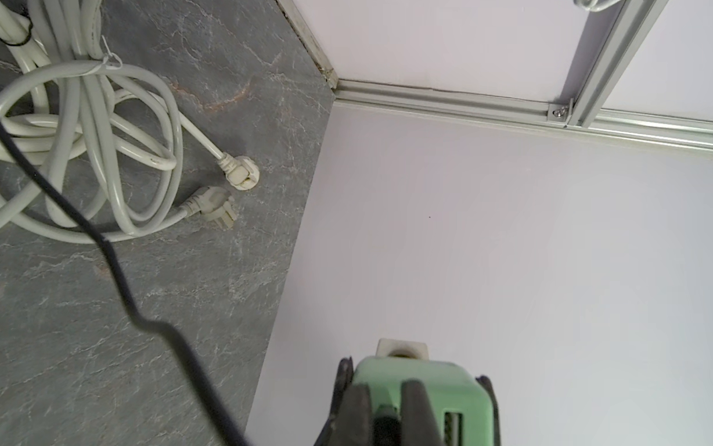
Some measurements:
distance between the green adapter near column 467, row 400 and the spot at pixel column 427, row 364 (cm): 1.5
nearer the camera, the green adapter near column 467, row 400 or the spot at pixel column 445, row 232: green adapter near column 467, row 400
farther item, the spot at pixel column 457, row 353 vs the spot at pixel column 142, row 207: spot at pixel column 457, row 353
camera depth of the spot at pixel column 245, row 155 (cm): 44.8
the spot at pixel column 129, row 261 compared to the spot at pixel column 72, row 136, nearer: spot at pixel column 72, row 136
